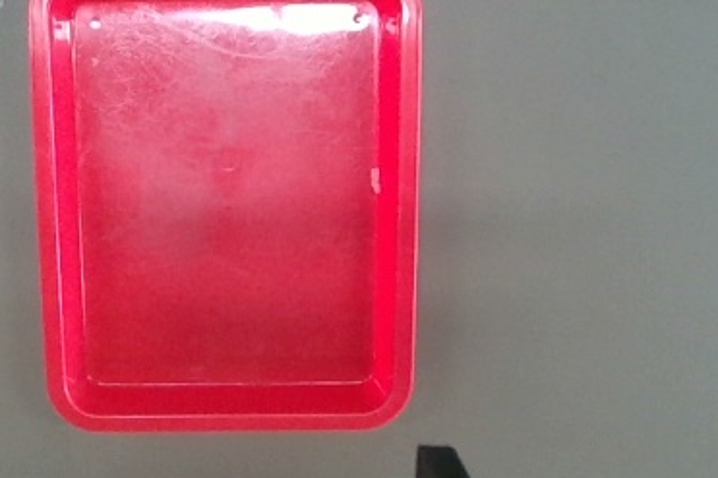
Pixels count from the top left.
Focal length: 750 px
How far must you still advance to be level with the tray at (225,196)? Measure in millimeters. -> 390 millimeters
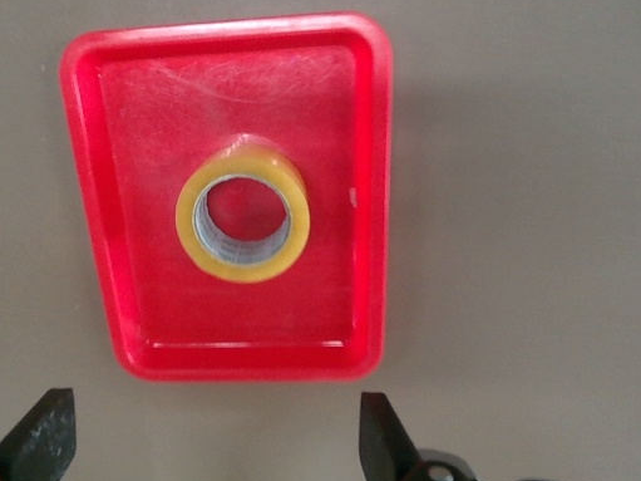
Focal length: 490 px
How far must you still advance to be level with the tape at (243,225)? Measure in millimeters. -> 301 millimeters
